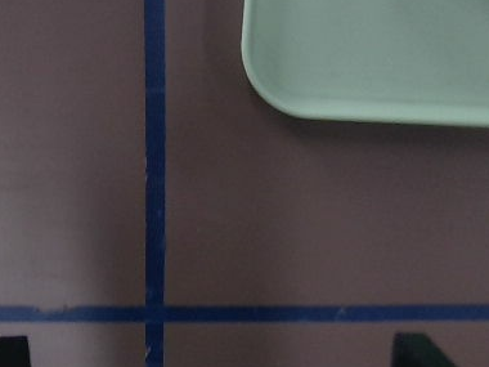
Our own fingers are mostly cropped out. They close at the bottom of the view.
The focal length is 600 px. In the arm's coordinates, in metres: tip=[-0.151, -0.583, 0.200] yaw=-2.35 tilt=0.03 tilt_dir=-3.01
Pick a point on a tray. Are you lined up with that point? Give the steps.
Tray: pixel (394, 9)
Going straight down, the gripper lands at: (187, 217)
Offset right in the picture: about 0.097 m
Offset up in the picture: about 0.098 m
Picture right, in the arm's axes = (cos(yaw), sin(yaw)) = (cos(-2.35), sin(-2.35)) = (-0.703, -0.711)
Picture up, in the arm's axes = (-sin(yaw), cos(yaw)) = (0.711, -0.703)
Move = offset right * picture right + offset up * picture up = 0.097 * (-0.703, -0.711) + 0.098 * (0.711, -0.703) = (0.001, -0.138) m
New position = tip + move = (-0.151, -0.583) + (0.001, -0.138) = (-0.150, -0.721) m
Distance to move = sqrt(0.001^2 + (-0.138)^2) = 0.138 m
Lined up (within 0.02 m)? 0.138 >= 0.02, so no
